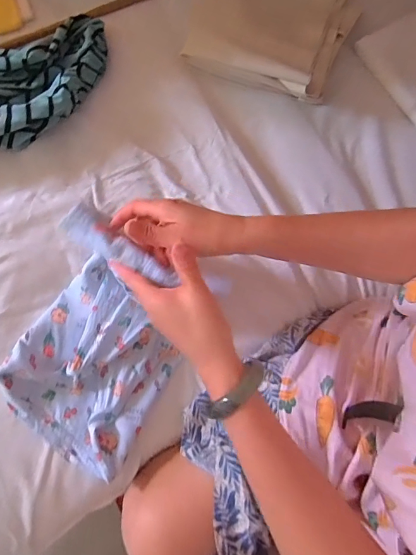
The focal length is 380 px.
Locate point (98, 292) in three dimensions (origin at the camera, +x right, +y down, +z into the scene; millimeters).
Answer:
(-155, 8, 522)

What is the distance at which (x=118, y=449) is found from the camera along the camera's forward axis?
0.498 metres

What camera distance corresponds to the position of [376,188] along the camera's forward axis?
2.143 ft

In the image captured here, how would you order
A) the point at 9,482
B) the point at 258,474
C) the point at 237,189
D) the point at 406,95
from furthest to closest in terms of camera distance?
1. the point at 406,95
2. the point at 237,189
3. the point at 9,482
4. the point at 258,474

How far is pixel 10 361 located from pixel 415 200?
65.0 cm

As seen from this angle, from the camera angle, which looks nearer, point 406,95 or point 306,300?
point 306,300

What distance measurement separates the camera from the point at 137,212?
40.5cm

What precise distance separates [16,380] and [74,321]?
0.313 ft

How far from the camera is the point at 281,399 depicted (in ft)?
1.732

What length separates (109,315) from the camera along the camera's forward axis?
50.9 cm

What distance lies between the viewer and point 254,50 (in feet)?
1.927

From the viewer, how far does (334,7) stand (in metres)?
0.654

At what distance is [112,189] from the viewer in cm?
55.9

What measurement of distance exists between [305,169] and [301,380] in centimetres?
32.2

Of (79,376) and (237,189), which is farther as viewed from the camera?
(237,189)

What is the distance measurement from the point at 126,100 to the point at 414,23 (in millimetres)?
578

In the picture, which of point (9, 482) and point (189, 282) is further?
point (9, 482)

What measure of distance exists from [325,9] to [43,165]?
0.584 meters

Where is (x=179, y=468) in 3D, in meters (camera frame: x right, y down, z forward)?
(-0.044, 0.210, 0.521)

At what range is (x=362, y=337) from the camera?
0.540m

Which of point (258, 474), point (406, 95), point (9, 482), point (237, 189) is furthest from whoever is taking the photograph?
point (406, 95)

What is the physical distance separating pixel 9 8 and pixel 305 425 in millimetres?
756

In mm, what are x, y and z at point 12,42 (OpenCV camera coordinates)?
(-325, -392, 514)
